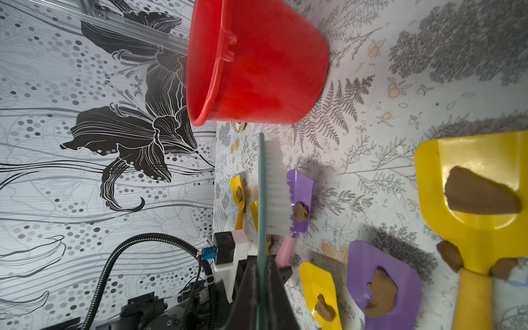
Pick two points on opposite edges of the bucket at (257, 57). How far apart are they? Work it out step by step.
Actual size ≈ 24.8 cm
Edges: (187, 63), (328, 63)
Size in pixels = 328 − 187 = 141 px
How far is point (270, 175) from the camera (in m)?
0.125
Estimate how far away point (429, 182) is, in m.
0.170
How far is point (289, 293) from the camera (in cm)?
34.9
